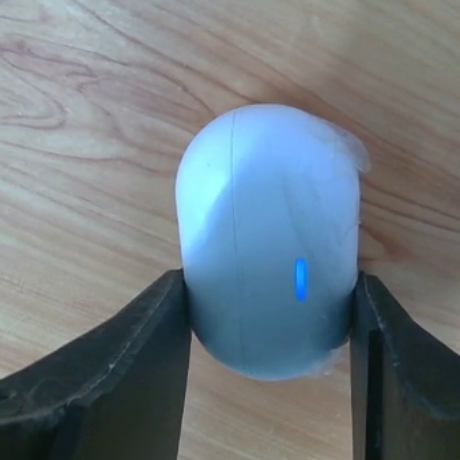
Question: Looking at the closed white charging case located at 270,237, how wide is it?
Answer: Probably around 3.9 centimetres.

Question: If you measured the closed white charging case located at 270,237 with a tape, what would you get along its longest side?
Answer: Roughly 6.4 centimetres.

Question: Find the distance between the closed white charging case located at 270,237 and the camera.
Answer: The camera is 12.4 centimetres from the closed white charging case located at 270,237.

